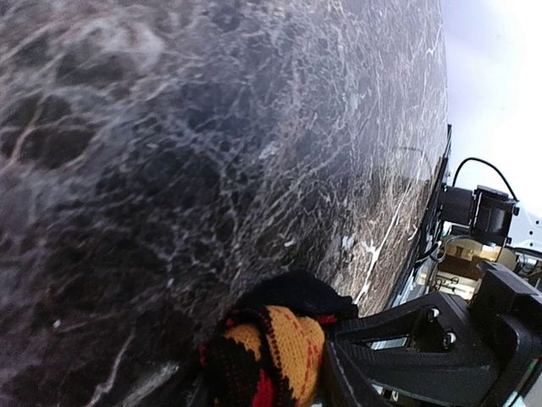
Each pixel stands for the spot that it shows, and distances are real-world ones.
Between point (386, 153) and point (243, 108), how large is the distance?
0.142 metres

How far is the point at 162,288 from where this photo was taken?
74mm

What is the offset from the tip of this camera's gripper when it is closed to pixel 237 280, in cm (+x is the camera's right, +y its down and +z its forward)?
(-1.1, -2.8, 0.5)

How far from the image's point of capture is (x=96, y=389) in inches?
2.39

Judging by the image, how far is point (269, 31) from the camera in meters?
0.083

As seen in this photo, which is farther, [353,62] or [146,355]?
[353,62]

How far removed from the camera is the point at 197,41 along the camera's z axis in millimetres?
65

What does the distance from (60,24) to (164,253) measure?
0.197ft

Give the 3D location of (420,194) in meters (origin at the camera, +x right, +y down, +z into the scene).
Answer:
(0.197, -0.013, 0.328)

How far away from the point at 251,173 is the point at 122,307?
0.181ft

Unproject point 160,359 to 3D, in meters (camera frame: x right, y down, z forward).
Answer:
(-0.032, 0.048, 0.077)

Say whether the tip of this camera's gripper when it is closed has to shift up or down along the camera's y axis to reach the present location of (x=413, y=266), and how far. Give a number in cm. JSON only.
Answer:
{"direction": "down", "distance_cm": 4.3}

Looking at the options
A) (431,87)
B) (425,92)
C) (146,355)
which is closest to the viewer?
(146,355)

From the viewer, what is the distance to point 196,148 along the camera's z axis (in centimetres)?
7.4

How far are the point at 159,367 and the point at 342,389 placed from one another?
5.5 cm

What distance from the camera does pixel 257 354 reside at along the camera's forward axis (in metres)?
0.077

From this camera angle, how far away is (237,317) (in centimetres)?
9.5

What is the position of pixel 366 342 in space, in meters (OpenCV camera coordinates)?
(0.050, 0.067, 0.124)

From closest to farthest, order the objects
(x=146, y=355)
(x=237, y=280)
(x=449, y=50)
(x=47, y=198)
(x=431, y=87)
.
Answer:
(x=47, y=198) < (x=146, y=355) < (x=237, y=280) < (x=431, y=87) < (x=449, y=50)

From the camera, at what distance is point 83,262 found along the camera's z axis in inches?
2.18

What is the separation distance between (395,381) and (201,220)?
0.092 metres

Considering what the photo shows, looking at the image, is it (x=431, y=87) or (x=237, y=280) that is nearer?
(x=237, y=280)

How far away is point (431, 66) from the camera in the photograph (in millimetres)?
293

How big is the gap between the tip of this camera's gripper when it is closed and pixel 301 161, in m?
0.074

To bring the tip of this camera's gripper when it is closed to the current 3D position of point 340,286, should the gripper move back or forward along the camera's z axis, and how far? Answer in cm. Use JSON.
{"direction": "forward", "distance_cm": 8.0}

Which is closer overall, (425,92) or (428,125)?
(425,92)

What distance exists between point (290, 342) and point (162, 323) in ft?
0.124
